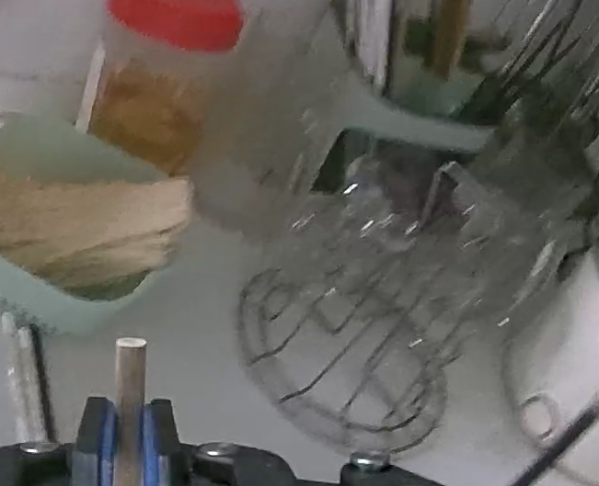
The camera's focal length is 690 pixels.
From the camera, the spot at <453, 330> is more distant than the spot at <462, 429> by 0.08 meters.
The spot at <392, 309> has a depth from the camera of 0.55 meters.
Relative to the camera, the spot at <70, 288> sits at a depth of 0.38 meters.
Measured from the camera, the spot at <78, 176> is 0.44 meters away.
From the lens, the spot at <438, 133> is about 0.53 meters away.
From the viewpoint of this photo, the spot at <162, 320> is 0.44 meters away.
